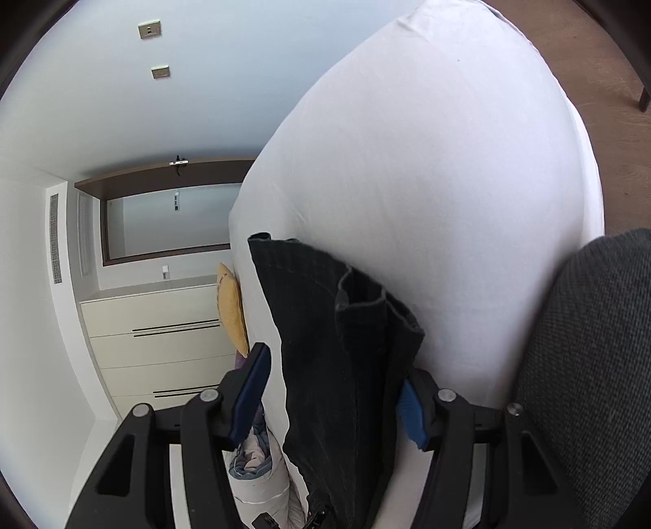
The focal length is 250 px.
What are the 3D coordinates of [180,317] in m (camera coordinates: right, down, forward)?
(-1.378, 0.355, 2.066)

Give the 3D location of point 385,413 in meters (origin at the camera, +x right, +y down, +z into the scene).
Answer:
(0.027, 0.060, 0.099)

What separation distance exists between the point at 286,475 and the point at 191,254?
2396 millimetres

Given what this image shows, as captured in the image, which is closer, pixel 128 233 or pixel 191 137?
pixel 191 137

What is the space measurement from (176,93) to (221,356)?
2.292m

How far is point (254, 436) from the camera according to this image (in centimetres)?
99.1

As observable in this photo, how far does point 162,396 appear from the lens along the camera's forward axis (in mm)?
2014

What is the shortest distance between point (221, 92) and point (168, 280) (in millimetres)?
2025

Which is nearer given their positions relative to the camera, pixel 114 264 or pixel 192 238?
pixel 114 264

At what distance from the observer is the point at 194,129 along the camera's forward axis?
1.297 meters

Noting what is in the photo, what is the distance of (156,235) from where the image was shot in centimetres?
281.2

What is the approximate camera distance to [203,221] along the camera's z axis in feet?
10.130

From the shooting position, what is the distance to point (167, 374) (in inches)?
80.08

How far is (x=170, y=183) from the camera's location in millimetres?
1948

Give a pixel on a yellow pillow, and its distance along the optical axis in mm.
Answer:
(233, 309), 1063 mm

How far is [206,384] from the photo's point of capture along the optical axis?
2242 mm

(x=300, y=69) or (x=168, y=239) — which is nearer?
(x=300, y=69)

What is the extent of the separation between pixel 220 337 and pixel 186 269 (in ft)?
2.740
